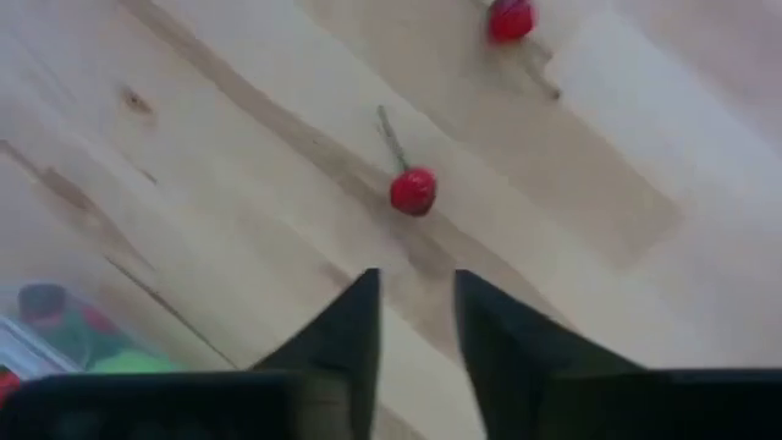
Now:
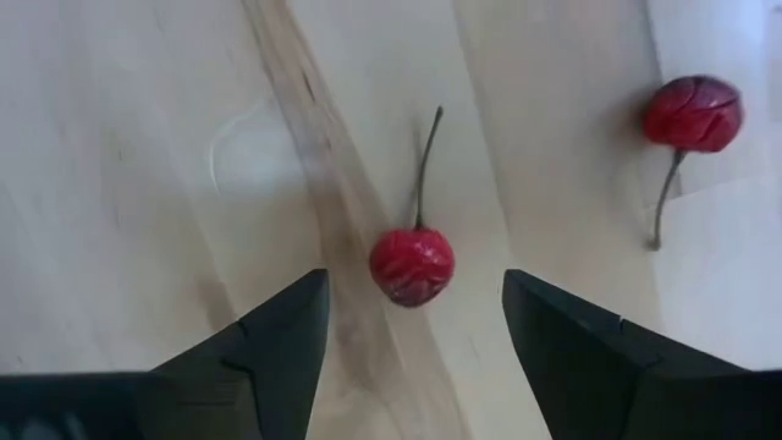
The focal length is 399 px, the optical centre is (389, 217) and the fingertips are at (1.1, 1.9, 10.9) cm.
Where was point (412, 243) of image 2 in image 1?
[406, 180]
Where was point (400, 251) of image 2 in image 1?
[403, 188]
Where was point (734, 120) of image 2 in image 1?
[530, 5]
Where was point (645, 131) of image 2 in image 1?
[494, 40]
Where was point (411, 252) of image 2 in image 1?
[409, 186]
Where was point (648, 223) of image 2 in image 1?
[543, 84]
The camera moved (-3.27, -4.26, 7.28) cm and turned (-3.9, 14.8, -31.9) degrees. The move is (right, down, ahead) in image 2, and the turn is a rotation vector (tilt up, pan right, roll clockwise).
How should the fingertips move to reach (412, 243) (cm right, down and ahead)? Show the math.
Match in image 1: (406, 180)
Lens distortion: small
Without the rotation = (406, 180) rotated by (3.9, -14.8, 31.9) degrees = (332, 139)
Parallax in y = 139 - 243 = -104 px
Pixels from centre = 139 - 217 = -78 px
Depth = (focal length · move down - pixels from centre · move ahead) / parallax = (399 · (-4.26) - (-78) · 7.28) / (-104) = (-1699.74 - (-567.84)) / (-104) = -1131.9 / (-104) = 10.9 cm
Right of the camera = (x - centre x) · depth / focal length = (412 - 389) · 10.9 / 399 = 0.6 cm
Down from the camera = (y - centre y) · depth / focal length = (243 - 217) · 10.9 / 399 = 0.7 cm
From the fingertips = (right, down, depth) - fingertips = (0.6, 0.7, 10.9) - (1.1, 1.9, 10.9) = (-0.5, -1.2, 0.0) cm
Between the fingers? maybe
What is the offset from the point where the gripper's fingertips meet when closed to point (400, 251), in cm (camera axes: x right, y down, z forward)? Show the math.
Match in image 1: (403, 188)
Lens distortion: small
Without the rotation = (403, 188) rotated by (3.9, -14.8, 31.9) degrees = (325, 145)
Parallax in y = 145 - 251 = -106 px
Pixels from centre = 145 - 217 = -72 px
Depth = (focal length · move down - pixels from centre · move ahead) / parallax = (399 · (-4.26) - (-72) · 7.28) / (-106) = (-1699.74 - (-524.16)) / (-106) = -1175.58 / (-106) = 11.1 cm
Right of the camera = (x - centre x) · depth / focal length = (400 - 389) · 11.1 / 399 = 0.3 cm
Down from the camera = (y - centre y) · depth / focal length = (251 - 217) · 11.1 / 399 = 0.9 cm
From the fingertips = (right, down, depth) - fingertips = (0.3, 0.9, 11.1) - (1.1, 1.9, 10.9) = (-0.8, -1.0, 0.2) cm
Between the fingers? yes
